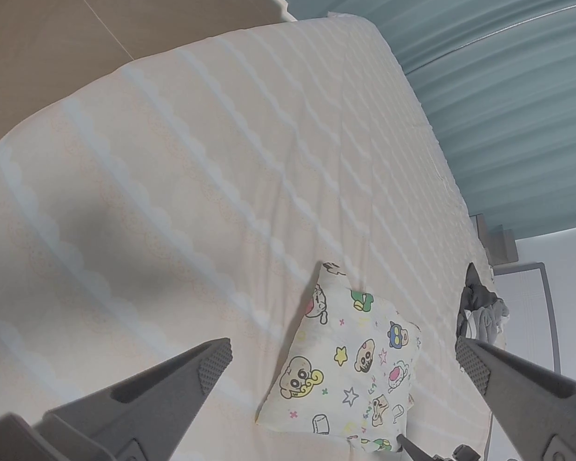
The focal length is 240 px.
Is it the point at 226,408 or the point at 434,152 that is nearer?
the point at 226,408

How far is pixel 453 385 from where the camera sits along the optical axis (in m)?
0.567

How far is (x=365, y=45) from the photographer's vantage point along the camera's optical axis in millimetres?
670

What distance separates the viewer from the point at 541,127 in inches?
32.77

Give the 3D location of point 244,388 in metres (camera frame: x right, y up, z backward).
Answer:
(-0.049, -0.155, -0.217)

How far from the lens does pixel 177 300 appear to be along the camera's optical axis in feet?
0.672

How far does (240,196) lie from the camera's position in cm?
27.3

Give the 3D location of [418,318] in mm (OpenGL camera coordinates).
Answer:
(294, -210, -487)

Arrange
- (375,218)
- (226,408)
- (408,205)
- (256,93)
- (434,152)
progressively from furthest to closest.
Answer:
(434,152), (408,205), (375,218), (256,93), (226,408)

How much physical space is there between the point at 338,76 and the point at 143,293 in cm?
54.7

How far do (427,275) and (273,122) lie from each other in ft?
1.759

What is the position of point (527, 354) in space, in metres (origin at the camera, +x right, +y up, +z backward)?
(1.436, -0.814, -0.921)

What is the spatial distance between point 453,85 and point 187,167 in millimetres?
1446

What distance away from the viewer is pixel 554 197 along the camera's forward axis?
1050mm

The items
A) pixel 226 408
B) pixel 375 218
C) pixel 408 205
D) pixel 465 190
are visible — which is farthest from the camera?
pixel 465 190

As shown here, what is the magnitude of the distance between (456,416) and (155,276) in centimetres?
94.7

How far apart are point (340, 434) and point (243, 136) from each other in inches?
14.58

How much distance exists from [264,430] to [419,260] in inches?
20.33

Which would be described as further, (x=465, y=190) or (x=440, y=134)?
(x=465, y=190)

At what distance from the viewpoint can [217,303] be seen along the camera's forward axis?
0.747ft

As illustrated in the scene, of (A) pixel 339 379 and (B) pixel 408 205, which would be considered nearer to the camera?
(A) pixel 339 379

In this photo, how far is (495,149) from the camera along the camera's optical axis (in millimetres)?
1098

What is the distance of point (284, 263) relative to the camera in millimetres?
289
